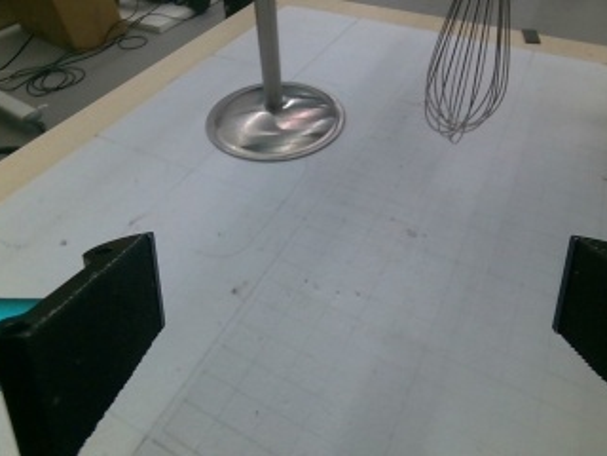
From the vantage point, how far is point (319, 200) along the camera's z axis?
365 millimetres

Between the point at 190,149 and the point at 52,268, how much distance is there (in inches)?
6.61

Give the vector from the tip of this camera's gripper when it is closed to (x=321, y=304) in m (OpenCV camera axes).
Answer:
(0.000, 0.047, 0.181)

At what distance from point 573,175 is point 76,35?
2178mm

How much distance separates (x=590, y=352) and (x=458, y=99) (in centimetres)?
44.3

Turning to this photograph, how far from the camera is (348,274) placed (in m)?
0.310

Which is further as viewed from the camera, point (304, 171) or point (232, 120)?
point (232, 120)

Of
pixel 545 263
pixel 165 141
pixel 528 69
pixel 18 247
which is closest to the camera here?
pixel 545 263

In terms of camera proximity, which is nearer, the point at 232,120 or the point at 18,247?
the point at 18,247

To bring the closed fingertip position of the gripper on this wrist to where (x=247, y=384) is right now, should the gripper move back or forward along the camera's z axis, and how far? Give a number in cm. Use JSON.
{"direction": "forward", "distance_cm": 14.6}

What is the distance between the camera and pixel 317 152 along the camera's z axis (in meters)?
0.409

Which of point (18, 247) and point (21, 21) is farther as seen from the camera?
point (21, 21)

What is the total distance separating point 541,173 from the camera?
0.376m

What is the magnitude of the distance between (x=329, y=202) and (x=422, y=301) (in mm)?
120

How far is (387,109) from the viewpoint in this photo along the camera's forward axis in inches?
17.97

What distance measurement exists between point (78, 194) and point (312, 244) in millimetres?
224

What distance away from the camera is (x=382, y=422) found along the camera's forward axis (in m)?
0.239

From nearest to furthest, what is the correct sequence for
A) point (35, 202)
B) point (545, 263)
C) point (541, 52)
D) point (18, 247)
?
point (545, 263) < point (18, 247) < point (35, 202) < point (541, 52)

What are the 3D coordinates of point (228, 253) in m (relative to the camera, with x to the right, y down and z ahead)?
(-0.059, 0.020, 0.329)

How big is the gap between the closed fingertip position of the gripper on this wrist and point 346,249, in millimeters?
214

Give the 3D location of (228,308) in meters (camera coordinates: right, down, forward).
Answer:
(-0.053, 0.058, 0.296)

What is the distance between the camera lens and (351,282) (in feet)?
1.003

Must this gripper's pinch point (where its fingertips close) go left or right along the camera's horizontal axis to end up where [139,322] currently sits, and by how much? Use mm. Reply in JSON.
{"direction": "left", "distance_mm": 45}

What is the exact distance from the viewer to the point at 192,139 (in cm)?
43.3

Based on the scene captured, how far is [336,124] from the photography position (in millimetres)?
434

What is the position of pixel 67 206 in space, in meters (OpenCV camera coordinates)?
(-0.211, -0.019, 0.374)

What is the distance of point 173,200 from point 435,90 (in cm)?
32.3
